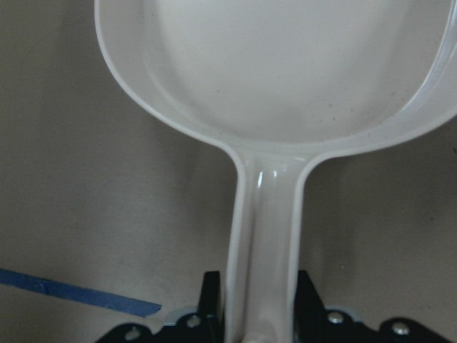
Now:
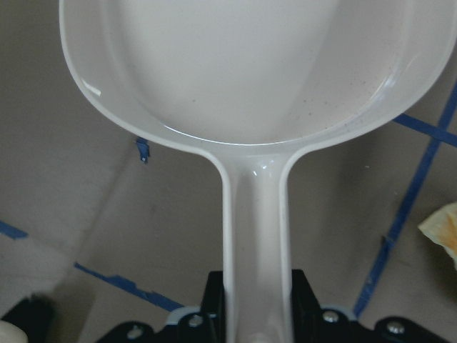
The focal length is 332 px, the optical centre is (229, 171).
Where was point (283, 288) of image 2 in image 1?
moved
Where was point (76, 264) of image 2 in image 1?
out of view
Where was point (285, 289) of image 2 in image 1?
moved
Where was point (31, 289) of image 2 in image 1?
out of view
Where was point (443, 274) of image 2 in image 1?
out of view
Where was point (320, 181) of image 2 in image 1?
out of view
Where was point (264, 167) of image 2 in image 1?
moved
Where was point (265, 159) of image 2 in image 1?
moved
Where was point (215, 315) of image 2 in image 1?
on the gripper
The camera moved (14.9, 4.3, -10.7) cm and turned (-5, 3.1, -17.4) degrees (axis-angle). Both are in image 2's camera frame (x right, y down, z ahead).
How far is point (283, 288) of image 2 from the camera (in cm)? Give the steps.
Match in image 1: it moved, so can't triangulate
Depth by eye: about 14.4 cm
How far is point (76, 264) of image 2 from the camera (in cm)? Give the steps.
Match in image 1: out of view, so can't triangulate
Depth by eye: about 32.6 cm
